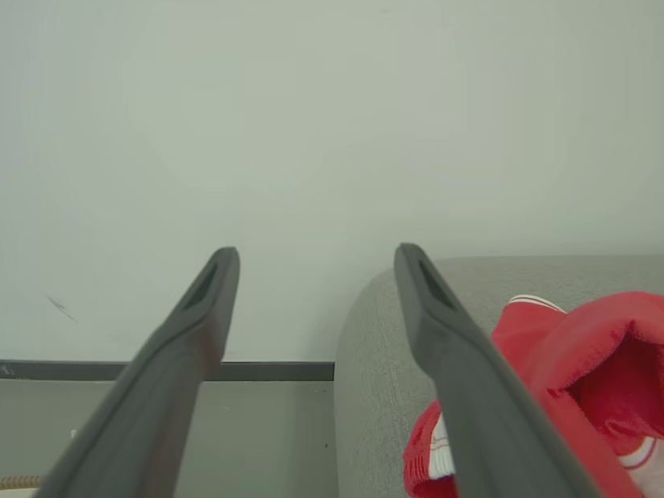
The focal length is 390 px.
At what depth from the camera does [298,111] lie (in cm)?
46.6

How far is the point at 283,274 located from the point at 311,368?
0.683 ft

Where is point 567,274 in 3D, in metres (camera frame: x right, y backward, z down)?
(0.234, -0.414, 0.026)

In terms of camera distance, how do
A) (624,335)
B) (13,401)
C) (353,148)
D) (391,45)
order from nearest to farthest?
(624,335) → (391,45) → (353,148) → (13,401)

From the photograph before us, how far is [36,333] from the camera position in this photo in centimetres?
64.4

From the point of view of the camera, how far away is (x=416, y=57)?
44.0 centimetres

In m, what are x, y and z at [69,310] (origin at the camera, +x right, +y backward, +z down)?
(-0.435, -0.618, 0.104)

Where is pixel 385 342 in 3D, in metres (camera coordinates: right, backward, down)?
(0.048, -0.361, 0.084)

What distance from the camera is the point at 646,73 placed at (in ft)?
1.50

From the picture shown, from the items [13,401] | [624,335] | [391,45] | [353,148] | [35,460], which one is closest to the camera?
[624,335]

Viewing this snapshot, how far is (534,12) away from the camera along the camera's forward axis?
1.379ft

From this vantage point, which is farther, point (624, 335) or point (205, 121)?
point (205, 121)

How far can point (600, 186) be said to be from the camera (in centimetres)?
53.0

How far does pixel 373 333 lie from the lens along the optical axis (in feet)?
1.27

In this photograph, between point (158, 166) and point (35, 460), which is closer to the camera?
point (158, 166)

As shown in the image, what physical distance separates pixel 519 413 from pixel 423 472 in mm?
165

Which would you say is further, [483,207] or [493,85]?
[483,207]

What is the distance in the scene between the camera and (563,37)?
434 millimetres

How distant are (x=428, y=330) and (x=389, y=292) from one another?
1.100 ft

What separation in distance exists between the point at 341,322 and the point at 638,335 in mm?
515

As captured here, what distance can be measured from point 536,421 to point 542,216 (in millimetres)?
553

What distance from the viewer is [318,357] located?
69.2cm

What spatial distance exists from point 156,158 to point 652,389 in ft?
1.67
